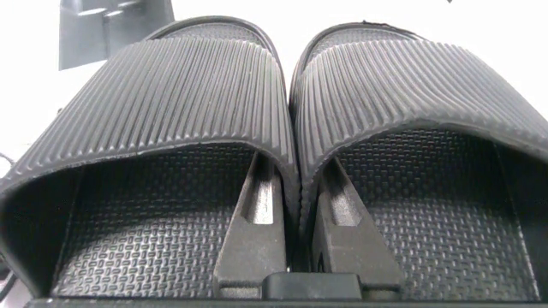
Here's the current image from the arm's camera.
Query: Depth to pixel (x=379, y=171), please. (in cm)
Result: Around 11.9 centimetres.
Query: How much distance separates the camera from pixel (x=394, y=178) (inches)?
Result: Around 4.7 inches.
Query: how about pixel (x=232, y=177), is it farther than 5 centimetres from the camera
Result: Yep.
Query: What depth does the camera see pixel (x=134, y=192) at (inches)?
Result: Around 4.8 inches.
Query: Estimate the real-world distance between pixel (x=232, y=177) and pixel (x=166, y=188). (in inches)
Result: Around 1.2 inches.
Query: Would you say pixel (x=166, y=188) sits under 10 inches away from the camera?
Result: Yep.
